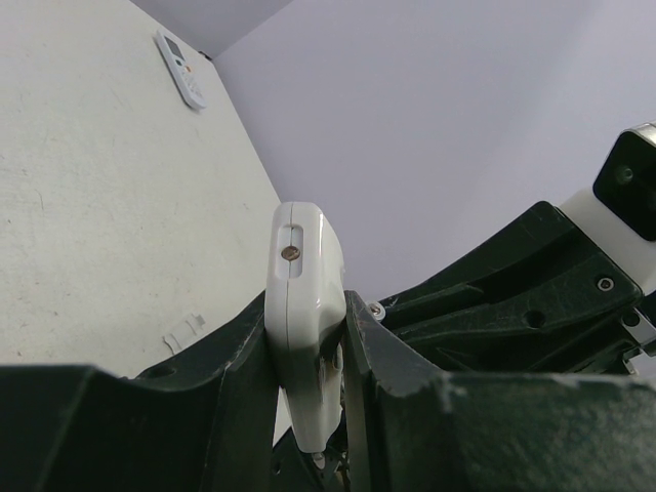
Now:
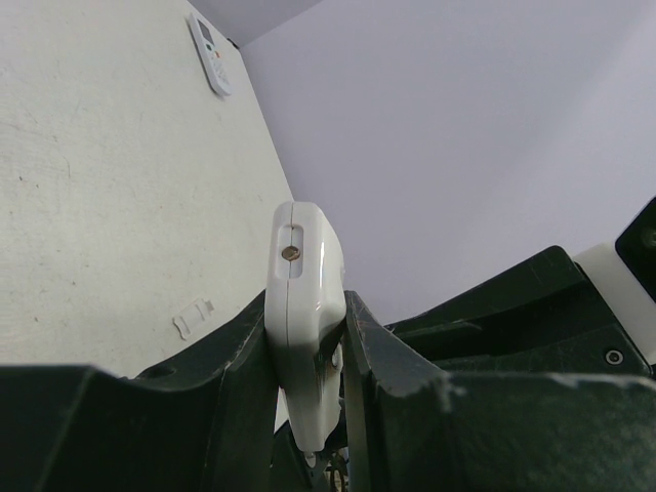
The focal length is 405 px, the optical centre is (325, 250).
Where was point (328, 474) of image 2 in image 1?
[339, 473]
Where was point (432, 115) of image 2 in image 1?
[409, 105]
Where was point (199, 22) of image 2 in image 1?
[166, 38]
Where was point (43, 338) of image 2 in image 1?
hidden
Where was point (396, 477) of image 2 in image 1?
on the gripper
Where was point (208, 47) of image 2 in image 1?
[178, 63]
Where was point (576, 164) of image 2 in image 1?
[558, 139]
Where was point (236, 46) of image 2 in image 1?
[209, 58]
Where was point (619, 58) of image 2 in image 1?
[589, 29]
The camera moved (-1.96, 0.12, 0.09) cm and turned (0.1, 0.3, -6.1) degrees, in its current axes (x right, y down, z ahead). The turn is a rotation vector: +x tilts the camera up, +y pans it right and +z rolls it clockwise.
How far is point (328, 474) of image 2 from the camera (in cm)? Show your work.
Match in image 1: (339, 473)
Lens distortion: small
With the camera's turn undone = (339, 473) rotated by (-0.1, -0.3, 6.1) degrees = (313, 474)
Shift in x = 313 - 328 = -15 px
Pixels from centre = 313 - 325 = -12 px
Depth = (focal length × move right - pixels from centre × move ahead) / shift = (405 × (-1.96) - (-12) × 0.09) / (-15) = (-793.8 - (-1.08)) / (-15) = -792.72 / (-15) = 52.8 cm
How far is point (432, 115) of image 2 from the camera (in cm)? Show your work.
Match in image 1: (409, 105)
Lens distortion: small
With the camera's turn undone = (409, 105) rotated by (-0.1, -0.3, 6.1) degrees = (422, 116)
Shift in x = 422 - 432 = -10 px
Pixels from centre = 422 - 325 = 97 px
Depth = (focal length × move right - pixels from centre × move ahead) / shift = (405 × (-1.96) - 97 × 0.09) / (-10) = (-793.8 - 8.73) / (-10) = -802.53 / (-10) = 80.3 cm
